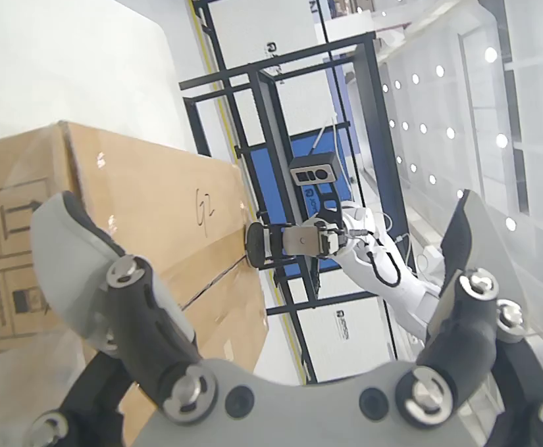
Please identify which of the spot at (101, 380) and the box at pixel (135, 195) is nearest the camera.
The spot at (101, 380)
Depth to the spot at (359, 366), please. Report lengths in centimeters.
385.9 cm
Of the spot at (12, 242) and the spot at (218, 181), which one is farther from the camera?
The spot at (218, 181)
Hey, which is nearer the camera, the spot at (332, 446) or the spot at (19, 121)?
The spot at (332, 446)
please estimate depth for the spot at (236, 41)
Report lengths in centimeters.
278.6 cm
